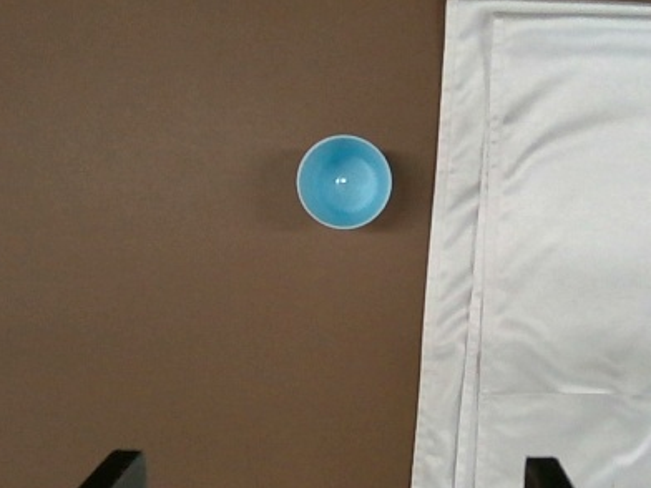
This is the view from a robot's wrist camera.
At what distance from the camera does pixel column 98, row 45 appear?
24.5 inches
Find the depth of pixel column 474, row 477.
24.0 inches
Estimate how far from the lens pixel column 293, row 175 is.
24.2 inches
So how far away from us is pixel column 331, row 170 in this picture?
23.4 inches
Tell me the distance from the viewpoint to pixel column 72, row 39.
24.6 inches
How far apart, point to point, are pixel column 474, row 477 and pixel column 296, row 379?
7.7 inches
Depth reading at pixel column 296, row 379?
24.6 inches
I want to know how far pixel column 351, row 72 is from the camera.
23.7 inches
